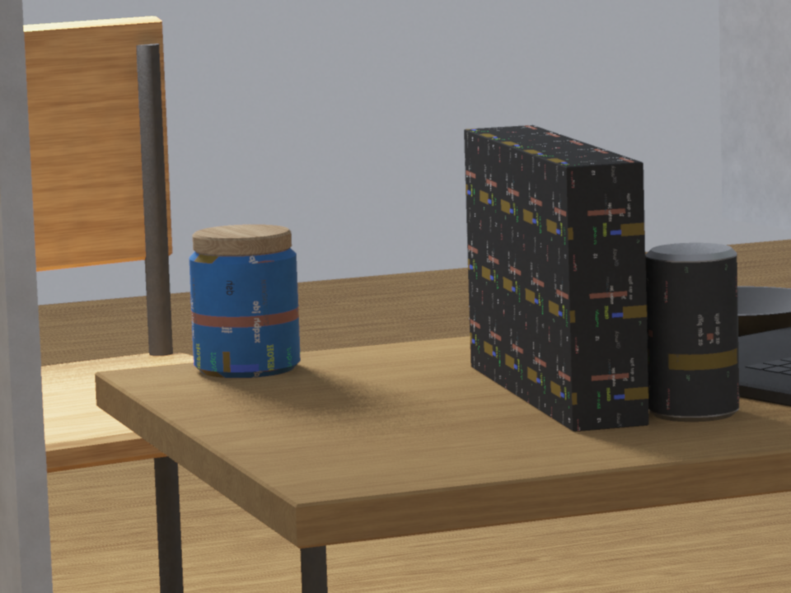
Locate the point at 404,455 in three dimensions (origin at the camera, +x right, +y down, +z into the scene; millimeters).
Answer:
(7, 111, 2207)

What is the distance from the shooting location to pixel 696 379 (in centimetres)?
227.9

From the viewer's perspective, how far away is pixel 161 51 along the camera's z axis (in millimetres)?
3638

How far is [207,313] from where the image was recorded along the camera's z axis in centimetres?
250.9

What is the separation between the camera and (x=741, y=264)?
7.159 m

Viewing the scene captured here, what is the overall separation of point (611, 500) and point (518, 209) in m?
0.300

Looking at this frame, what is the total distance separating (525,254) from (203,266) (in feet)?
0.955

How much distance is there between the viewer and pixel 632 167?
224.8 cm

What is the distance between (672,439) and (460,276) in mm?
4899

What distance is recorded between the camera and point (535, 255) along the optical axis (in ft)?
7.628

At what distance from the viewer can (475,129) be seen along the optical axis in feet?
8.160

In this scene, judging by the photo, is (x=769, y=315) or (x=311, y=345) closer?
(x=769, y=315)

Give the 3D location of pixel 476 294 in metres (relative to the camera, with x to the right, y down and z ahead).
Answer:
(0.064, -0.002, 2.493)

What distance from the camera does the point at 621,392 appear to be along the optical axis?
2271 millimetres

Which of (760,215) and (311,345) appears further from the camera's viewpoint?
(760,215)

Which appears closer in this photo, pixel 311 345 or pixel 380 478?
pixel 380 478

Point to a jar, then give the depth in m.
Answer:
(244, 301), 2.497 m

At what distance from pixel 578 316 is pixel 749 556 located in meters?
2.327
